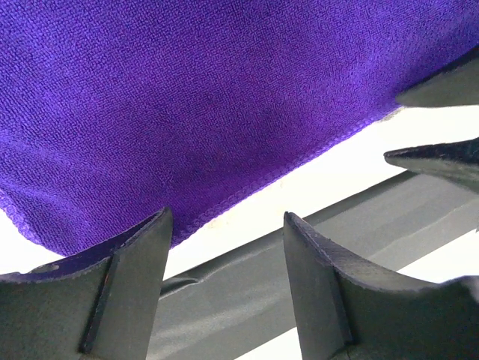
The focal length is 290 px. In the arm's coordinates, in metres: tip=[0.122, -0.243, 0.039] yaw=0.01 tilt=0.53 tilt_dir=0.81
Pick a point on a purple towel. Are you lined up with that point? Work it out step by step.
Purple towel: pixel (142, 106)
Going straight down, the gripper lands at: (213, 194)
Gap right in the image ≈ -0.031 m
Gap up in the image ≈ 0.051 m
Image right, in the arm's axes = (cos(yaw), sin(yaw)) = (cos(0.01), sin(0.01)) = (1.000, 0.010)
Image up, in the arm's axes = (-sin(yaw), cos(yaw)) = (-0.010, 1.000)
Move = gap right × image right + gap up × image up = -0.031 × (1.000, 0.010) + 0.051 × (-0.010, 1.000) = (-0.032, 0.051) m
New position = tip + move = (0.122, -0.243) + (-0.032, 0.051) = (0.090, -0.192) m
Length of the move = √((-0.032)² + 0.051²) = 0.060 m
Lined up (within 0.02 m)? 0.060 ≥ 0.02, so no
